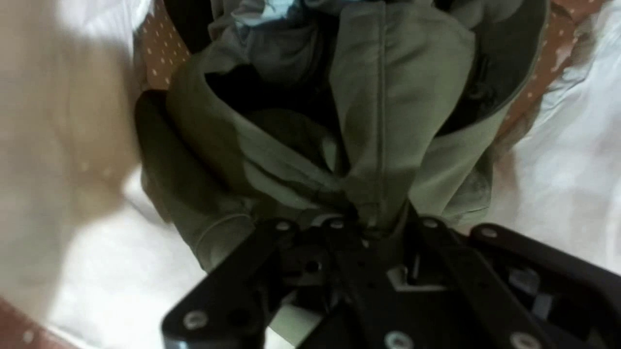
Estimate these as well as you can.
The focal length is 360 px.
the surface at 522,312 z distance from camera (m) = 0.08
more distant: the surface at 547,183 or the surface at 419,219 = surface at 547,183
estimated depth of the surface at 570,162 (m) = 0.27
foreground pick, the surface at 527,240 vs the surface at 368,310 = surface at 368,310
lens-to-surface at 418,333 distance (m) = 0.07
